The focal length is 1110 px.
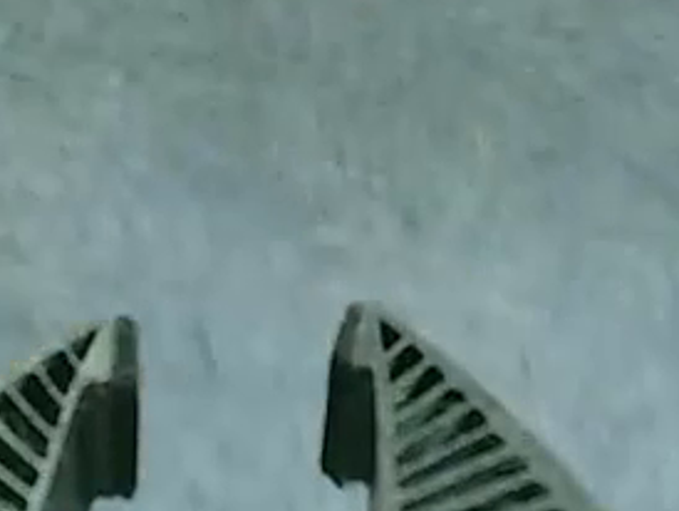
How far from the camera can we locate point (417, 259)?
408 millimetres

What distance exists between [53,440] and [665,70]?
0.395 m

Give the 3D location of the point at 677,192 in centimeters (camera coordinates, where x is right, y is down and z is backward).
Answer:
(12.7, -2.5, -43.9)

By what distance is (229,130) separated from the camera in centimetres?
40.9

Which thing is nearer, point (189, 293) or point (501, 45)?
point (189, 293)

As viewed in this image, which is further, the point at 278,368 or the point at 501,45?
the point at 501,45

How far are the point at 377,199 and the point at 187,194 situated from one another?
0.070m

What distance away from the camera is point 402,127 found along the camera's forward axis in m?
0.425

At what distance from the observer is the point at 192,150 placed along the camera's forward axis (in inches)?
15.88

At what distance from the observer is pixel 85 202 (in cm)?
38.8

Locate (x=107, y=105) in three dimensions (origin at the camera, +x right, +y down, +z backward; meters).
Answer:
(-0.085, -0.055, -0.402)

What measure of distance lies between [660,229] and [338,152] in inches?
4.81

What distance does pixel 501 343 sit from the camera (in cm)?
40.4

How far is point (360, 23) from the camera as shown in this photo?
1.429 feet

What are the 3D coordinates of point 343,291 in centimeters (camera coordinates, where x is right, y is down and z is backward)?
(0.1, 1.2, -39.8)

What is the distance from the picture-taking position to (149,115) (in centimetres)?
40.4

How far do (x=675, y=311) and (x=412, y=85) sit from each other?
4.87 inches

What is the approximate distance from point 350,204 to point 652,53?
14.5 cm

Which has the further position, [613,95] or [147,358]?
[613,95]

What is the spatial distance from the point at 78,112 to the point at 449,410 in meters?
0.314

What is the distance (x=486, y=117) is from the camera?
1.421 feet
